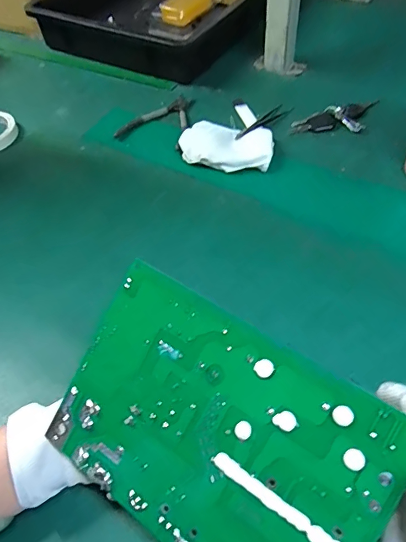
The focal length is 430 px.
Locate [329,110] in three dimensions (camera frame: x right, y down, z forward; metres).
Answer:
(0.189, -0.240, 0.639)

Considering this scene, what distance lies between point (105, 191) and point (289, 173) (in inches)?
9.90

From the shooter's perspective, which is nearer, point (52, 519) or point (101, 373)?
point (101, 373)

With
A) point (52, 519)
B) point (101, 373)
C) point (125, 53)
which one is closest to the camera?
point (101, 373)

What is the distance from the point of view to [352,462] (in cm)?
22.2

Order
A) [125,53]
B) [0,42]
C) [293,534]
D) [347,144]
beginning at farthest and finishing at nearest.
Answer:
[0,42] → [125,53] → [347,144] → [293,534]

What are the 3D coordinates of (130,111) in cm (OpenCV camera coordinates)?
(-11.5, -25.3, 67.9)

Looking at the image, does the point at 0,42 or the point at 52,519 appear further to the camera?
the point at 0,42

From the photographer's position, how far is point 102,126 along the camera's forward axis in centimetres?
67.1

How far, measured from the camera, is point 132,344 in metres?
0.28

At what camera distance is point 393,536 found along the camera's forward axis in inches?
8.72

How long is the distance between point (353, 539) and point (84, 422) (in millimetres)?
171

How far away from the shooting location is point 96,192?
1.912 ft

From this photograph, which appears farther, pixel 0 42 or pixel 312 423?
pixel 0 42

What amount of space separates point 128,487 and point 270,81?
67.5cm

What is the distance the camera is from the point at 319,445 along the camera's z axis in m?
0.23

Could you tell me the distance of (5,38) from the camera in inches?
35.78

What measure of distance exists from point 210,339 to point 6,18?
3.332ft

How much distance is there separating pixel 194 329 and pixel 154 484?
97 millimetres

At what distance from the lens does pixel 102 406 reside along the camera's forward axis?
0.28 m

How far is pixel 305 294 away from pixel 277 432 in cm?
23.8

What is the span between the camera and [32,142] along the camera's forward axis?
0.65 m

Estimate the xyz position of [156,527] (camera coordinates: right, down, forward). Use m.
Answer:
(-0.028, 0.153, 0.256)
